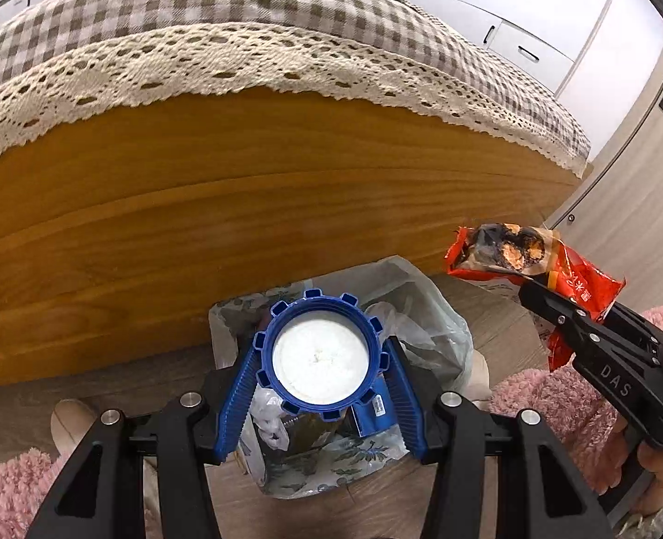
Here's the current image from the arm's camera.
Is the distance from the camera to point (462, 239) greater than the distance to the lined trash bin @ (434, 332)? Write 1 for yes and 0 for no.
0
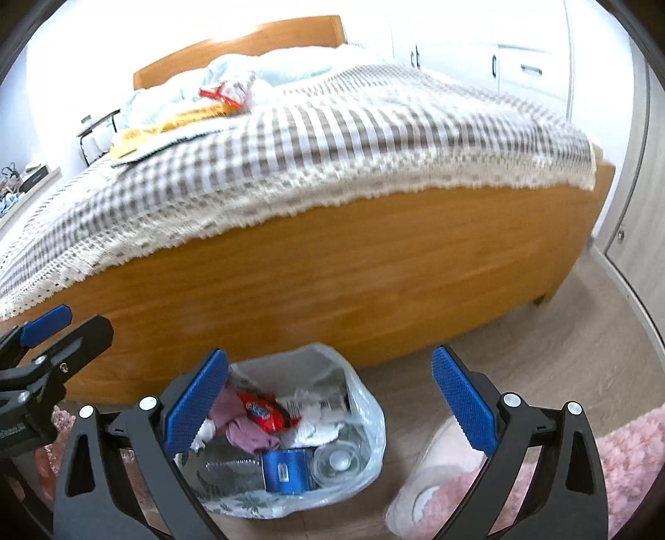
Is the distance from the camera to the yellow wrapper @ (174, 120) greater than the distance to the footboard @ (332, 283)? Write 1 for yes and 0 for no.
1
